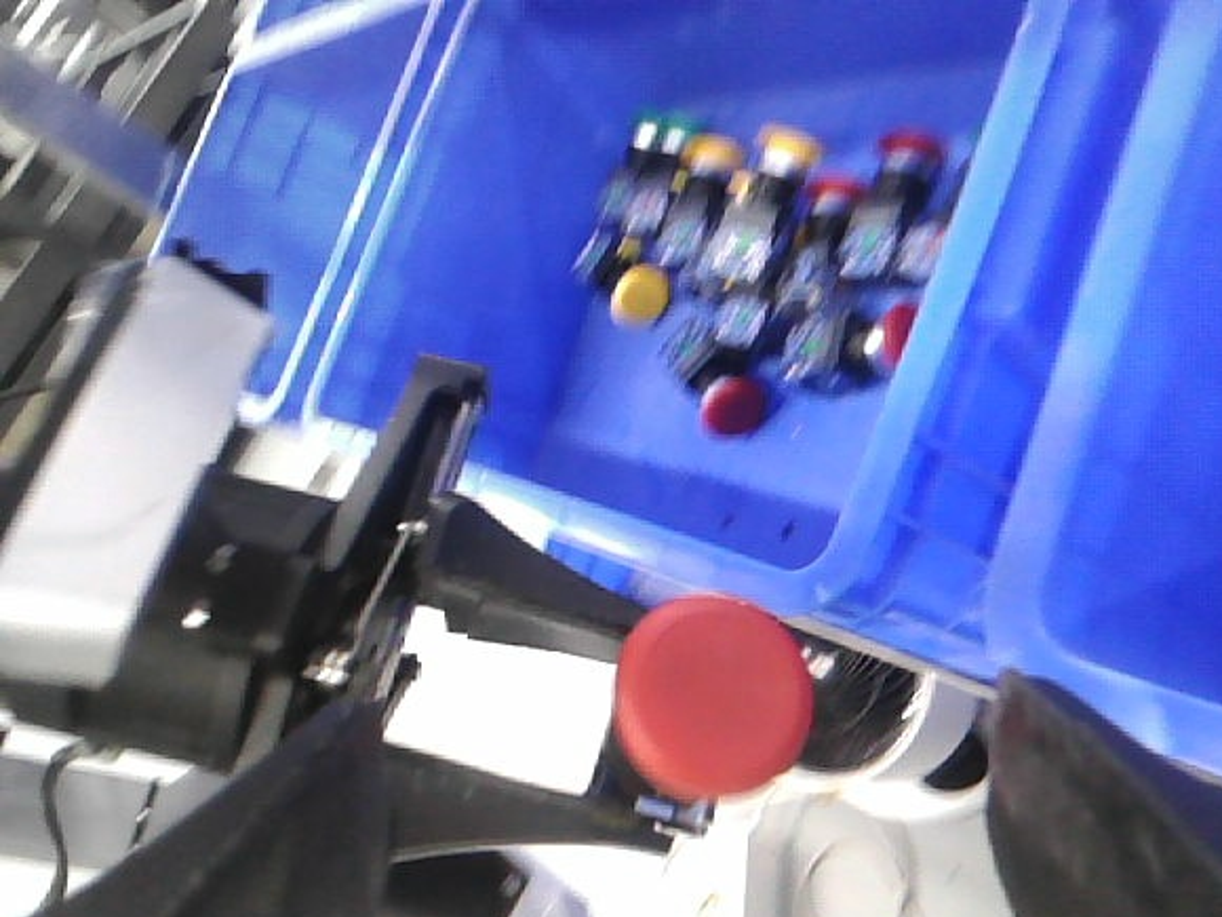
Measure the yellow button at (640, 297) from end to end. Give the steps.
Physical size ≈ 3.9 cm
Edge pixels: (640, 264), (640, 325)
Apparent size = 325 − 264 = 61 px
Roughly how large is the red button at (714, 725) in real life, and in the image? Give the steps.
Physical size ≈ 3.6 cm
Edge pixels: (714, 597), (714, 795)
Apparent size = 795 − 597 = 198 px
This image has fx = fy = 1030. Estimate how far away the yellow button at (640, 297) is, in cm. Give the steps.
Depth = focal length × physical size / apparent size = 1030 × 3.9 / 61 = 65.9 cm
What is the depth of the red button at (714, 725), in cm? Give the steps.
Depth = focal length × physical size / apparent size = 1030 × 3.6 / 198 = 18.7 cm
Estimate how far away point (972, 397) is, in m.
0.33
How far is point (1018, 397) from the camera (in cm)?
34.3
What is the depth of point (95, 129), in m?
0.94
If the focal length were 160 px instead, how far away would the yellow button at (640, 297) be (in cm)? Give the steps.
Depth = focal length × physical size / apparent size = 160 × 3.9 / 61 = 10.2 cm
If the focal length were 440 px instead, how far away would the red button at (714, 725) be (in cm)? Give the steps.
Depth = focal length × physical size / apparent size = 440 × 3.6 / 198 = 8.0 cm
